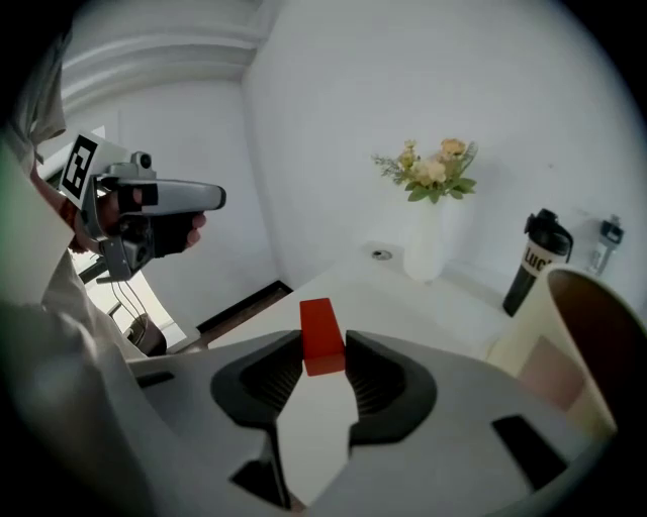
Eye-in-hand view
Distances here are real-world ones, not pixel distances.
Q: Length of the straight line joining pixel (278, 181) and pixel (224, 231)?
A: 614 mm.
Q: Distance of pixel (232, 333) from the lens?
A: 268 mm.
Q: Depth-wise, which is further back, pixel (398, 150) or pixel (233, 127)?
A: Pixel (233, 127).
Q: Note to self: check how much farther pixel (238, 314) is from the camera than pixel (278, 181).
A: 419 mm.
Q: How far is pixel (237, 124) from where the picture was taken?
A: 870 mm.
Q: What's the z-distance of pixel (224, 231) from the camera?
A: 1084 mm.
